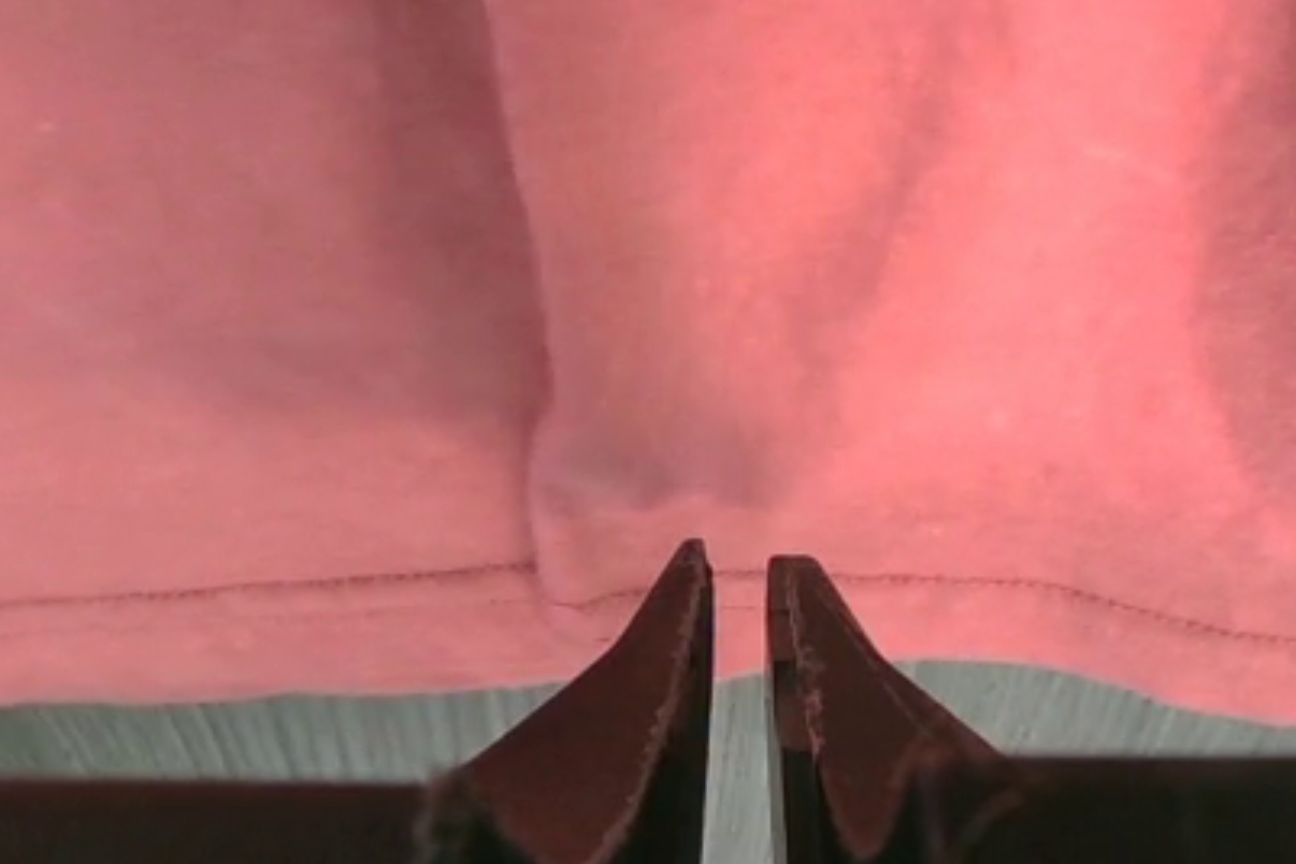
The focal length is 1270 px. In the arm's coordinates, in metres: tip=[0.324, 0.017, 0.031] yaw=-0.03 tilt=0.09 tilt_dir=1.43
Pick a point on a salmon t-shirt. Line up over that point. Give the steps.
Salmon t-shirt: pixel (404, 130)
Going straight down, the gripper lands at: (748, 513)
Error right in the picture ≈ -0.034 m
Error up in the picture ≈ 0.050 m
Picture right, in the arm's axes = (cos(yaw), sin(yaw)) = (cos(-0.03), sin(-0.03)) = (1.000, -0.030)
Picture up, in the arm's axes = (-sin(yaw), cos(yaw)) = (0.030, 1.000)
Move = error right × picture right + error up × picture up = -0.034 × (1.000, -0.030) + 0.050 × (0.030, 1.000) = (-0.033, 0.051) m
New position = tip + move = (0.324, 0.017) + (-0.033, 0.051) = (0.291, 0.068) m
Distance to move = √((-0.033)² + 0.051²) = 0.061 m
Already lined up (within 0.02 m)? 0.061 ≥ 0.02, so no
